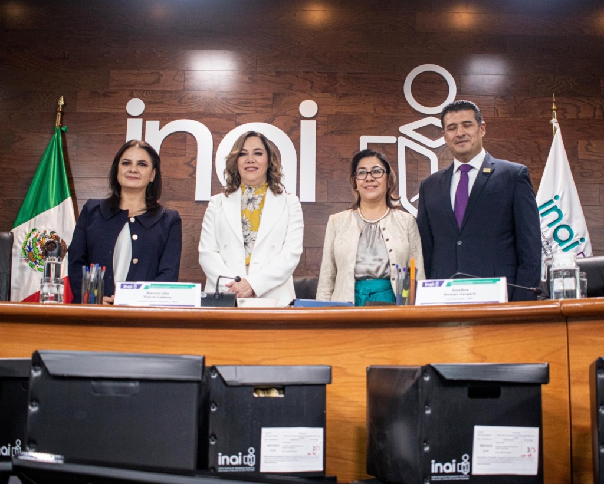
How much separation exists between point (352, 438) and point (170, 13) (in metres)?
3.57

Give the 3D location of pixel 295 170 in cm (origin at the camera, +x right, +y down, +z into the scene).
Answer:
(-4, -45, 410)

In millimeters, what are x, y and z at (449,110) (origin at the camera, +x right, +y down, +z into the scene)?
(688, -615, 3039)

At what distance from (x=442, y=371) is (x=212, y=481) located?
564 millimetres

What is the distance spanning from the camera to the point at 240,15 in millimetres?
4375

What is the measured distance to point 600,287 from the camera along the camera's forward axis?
2.35 meters

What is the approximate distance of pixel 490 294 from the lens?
174cm

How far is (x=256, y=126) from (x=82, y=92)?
3.85ft

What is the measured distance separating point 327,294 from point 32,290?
6.37 ft

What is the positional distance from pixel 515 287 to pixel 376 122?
1.85 meters

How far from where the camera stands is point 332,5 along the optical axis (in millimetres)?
4387

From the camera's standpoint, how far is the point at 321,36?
4.33m

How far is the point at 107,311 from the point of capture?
168 centimetres

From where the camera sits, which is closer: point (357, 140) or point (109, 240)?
point (109, 240)

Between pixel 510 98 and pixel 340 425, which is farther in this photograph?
pixel 510 98

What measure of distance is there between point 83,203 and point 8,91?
930 millimetres

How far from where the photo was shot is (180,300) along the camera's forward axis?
1866mm

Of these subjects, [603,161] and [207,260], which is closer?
[207,260]

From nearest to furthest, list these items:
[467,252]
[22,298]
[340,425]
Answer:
[340,425] < [467,252] < [22,298]

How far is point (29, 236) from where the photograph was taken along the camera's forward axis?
3.96m

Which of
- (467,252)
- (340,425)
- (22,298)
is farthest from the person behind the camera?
(22,298)

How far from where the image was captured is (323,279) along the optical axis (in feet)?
9.93

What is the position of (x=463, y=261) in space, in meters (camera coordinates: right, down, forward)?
(0.69, 0.08, 2.75)
